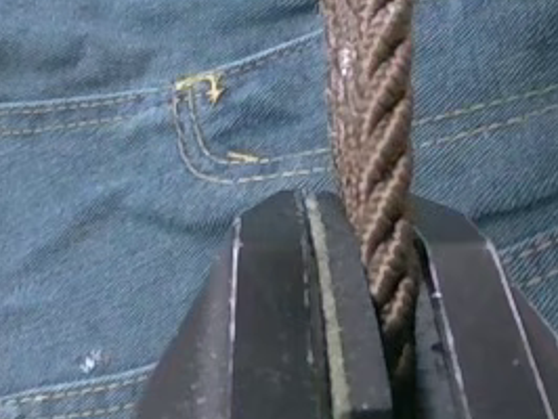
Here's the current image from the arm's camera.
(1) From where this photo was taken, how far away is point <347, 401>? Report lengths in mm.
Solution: 61
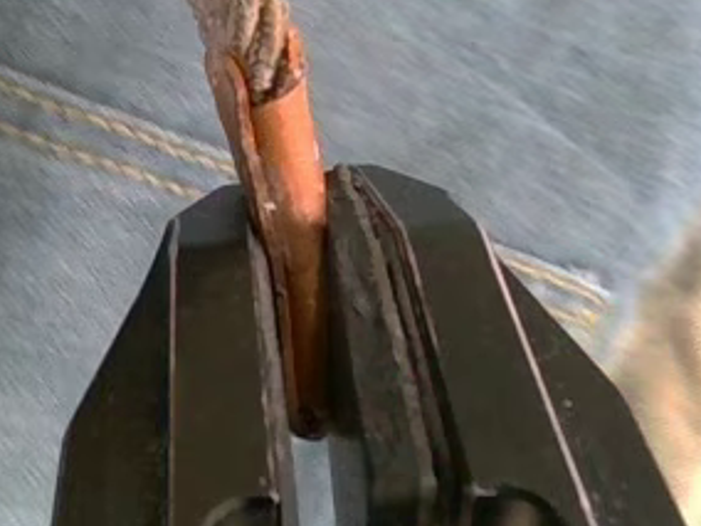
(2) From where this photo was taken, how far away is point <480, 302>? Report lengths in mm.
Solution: 74
